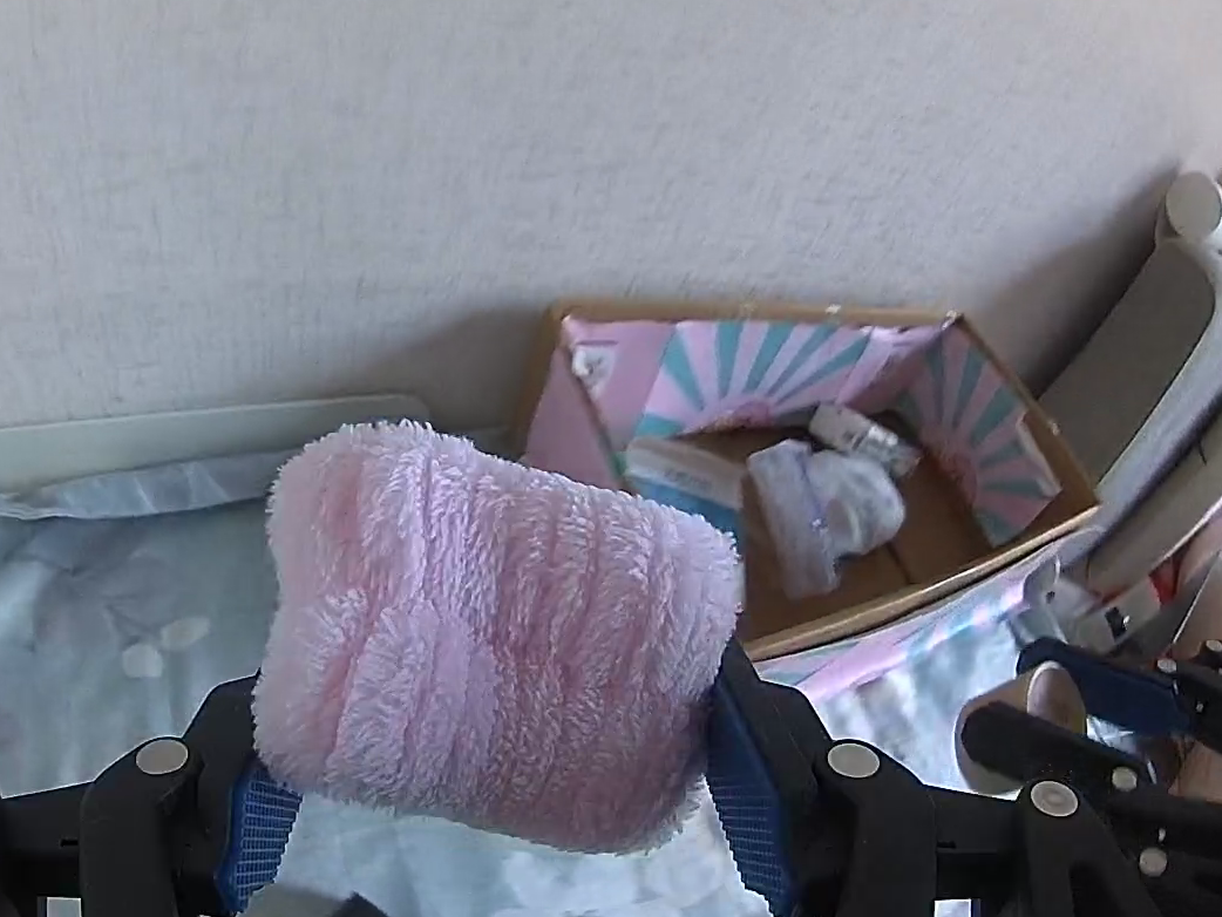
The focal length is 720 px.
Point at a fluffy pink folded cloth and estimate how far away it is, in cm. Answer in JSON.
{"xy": [496, 610], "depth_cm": 8.9}
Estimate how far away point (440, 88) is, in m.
0.232
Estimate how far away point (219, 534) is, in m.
0.326
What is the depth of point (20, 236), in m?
0.210
